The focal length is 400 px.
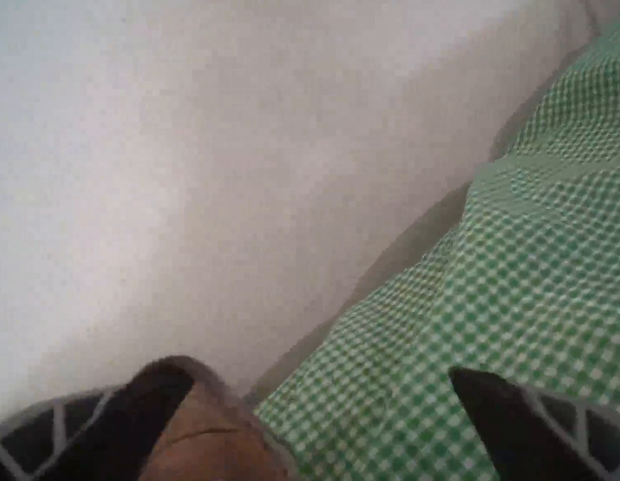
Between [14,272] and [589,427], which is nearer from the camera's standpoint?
[589,427]

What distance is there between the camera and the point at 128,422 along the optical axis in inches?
3.23

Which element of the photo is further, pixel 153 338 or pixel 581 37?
pixel 581 37

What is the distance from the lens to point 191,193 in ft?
0.819

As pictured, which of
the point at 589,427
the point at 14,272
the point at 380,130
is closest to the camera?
the point at 589,427

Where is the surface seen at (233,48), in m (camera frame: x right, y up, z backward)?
(-0.048, 0.121, -0.249)

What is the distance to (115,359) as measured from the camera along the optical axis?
24.3cm

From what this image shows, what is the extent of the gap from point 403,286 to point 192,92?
17.1cm

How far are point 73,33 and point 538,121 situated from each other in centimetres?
30.8

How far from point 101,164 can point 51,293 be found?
0.082m

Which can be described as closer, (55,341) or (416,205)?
(55,341)

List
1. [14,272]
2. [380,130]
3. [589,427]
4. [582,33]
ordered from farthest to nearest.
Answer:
1. [582,33]
2. [380,130]
3. [14,272]
4. [589,427]

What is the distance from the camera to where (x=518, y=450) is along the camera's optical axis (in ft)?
0.255

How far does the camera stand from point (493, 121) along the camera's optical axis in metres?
0.332

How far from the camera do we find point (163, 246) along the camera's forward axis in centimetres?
24.7

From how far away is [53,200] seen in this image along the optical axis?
0.726 ft

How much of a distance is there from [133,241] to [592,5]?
0.491m

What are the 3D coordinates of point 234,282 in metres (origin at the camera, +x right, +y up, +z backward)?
(-0.050, -0.027, -0.266)

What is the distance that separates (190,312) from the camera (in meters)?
0.257

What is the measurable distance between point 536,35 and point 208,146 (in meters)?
0.312

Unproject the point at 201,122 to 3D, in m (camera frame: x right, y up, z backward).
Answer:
(-0.067, 0.073, -0.247)

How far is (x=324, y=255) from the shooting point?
28.7 cm

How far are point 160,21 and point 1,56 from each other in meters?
0.093
